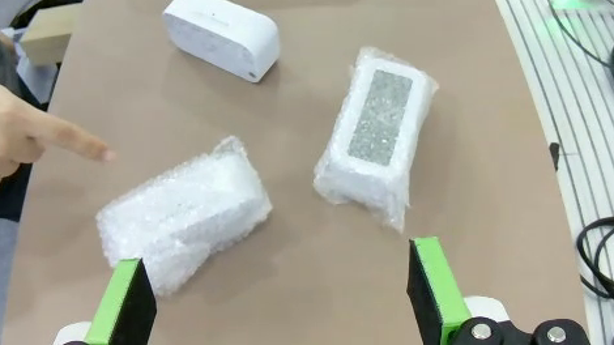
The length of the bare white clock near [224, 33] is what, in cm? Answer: 14.2 centimeters.
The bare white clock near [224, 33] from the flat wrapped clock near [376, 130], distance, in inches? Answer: 7.6 inches.
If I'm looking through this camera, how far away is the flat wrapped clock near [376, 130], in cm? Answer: 44.1 centimeters.
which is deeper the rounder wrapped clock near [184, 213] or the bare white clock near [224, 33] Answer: The bare white clock.
